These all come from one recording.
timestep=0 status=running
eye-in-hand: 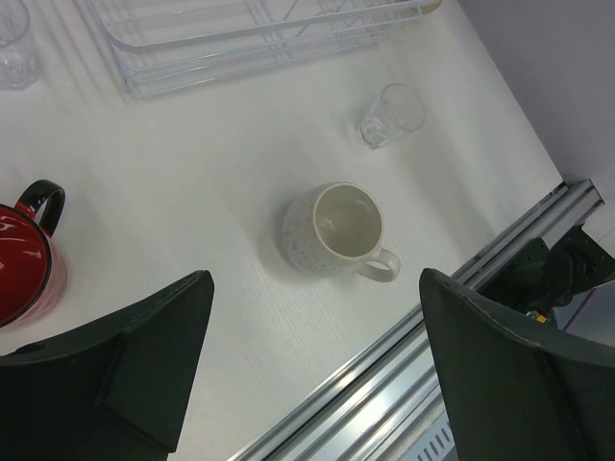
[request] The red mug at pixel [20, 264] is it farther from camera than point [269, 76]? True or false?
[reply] false
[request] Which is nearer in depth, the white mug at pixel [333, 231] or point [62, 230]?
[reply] Point [62, 230], I think.
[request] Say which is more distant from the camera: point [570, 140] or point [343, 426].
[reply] Point [570, 140] is deeper.
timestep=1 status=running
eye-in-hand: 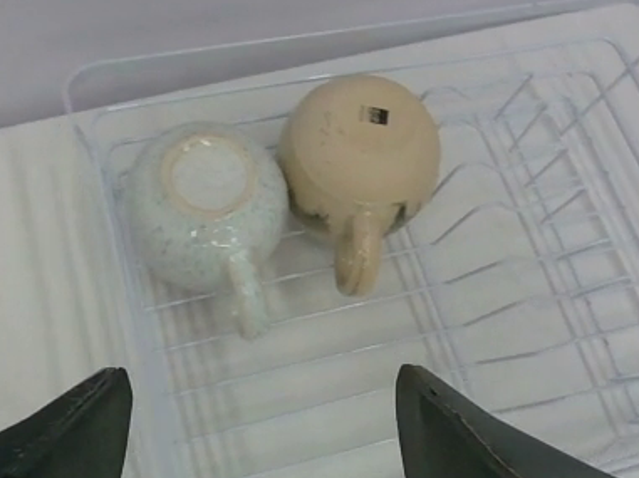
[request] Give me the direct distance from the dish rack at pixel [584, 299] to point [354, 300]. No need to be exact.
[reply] Around 7 in.
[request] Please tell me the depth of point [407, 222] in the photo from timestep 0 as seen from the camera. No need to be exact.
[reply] It's 20 in away.
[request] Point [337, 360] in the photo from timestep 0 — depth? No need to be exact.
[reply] Depth: 16 in.
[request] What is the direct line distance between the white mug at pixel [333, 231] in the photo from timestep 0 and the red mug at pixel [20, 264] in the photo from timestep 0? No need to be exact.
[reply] Approximately 11 in.
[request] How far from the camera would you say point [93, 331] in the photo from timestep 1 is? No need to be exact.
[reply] It's 17 in away.
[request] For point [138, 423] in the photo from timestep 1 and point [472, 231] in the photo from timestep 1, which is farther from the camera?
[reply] It would be point [472, 231] in the photo from timestep 1.
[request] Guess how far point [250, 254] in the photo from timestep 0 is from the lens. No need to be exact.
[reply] Somewhere near 16 in.
